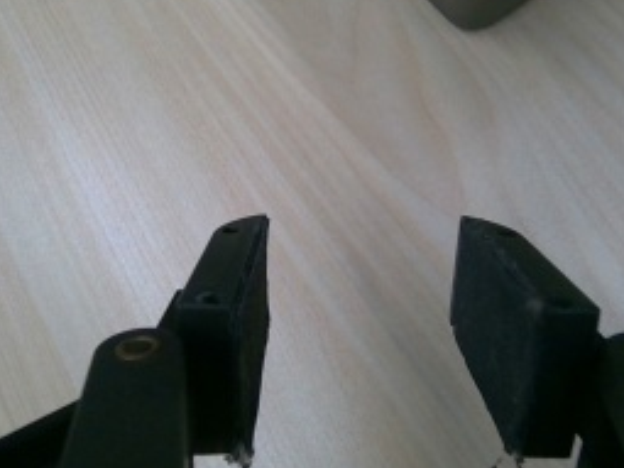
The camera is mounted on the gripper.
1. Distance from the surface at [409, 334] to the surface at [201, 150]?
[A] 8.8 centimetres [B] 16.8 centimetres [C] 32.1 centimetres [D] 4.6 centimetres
[A]
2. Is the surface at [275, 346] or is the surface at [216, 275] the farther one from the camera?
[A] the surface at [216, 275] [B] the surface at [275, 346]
[B]
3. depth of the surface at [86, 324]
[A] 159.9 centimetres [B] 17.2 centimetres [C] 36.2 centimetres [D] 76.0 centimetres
[B]
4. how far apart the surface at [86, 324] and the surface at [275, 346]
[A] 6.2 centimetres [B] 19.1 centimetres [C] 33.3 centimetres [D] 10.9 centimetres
[A]
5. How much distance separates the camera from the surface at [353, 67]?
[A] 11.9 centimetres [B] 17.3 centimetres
[B]
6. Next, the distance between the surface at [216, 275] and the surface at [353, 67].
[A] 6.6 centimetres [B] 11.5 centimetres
[B]
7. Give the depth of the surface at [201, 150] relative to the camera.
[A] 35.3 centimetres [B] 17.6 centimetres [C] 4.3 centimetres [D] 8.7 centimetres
[B]
